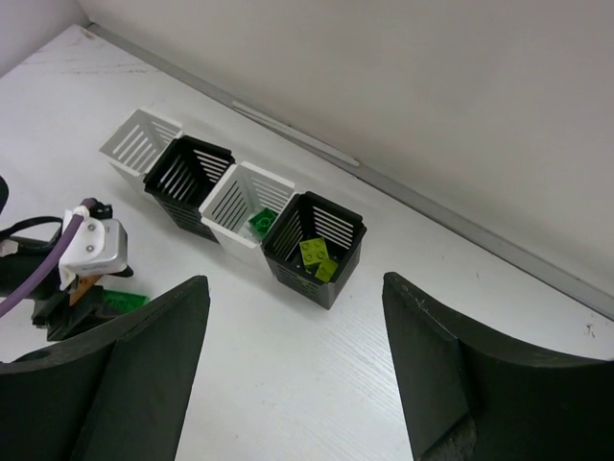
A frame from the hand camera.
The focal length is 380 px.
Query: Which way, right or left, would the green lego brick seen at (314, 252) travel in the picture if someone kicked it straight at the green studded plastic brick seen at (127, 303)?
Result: left
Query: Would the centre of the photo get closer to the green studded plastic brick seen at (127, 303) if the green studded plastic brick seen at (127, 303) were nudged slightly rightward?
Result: yes
